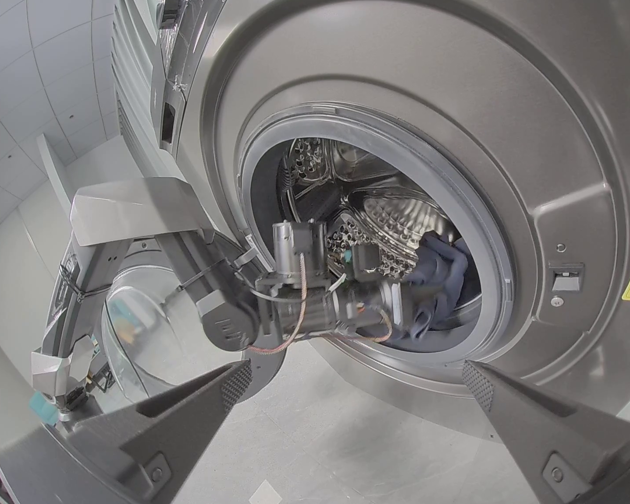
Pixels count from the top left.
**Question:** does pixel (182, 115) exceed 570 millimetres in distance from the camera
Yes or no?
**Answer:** No

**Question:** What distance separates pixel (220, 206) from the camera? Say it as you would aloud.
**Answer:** Three hundred fifty-nine millimetres

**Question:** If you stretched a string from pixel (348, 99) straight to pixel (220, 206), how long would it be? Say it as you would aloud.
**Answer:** Two hundred ninety-seven millimetres

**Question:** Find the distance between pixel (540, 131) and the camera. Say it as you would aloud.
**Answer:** Fifty-nine millimetres

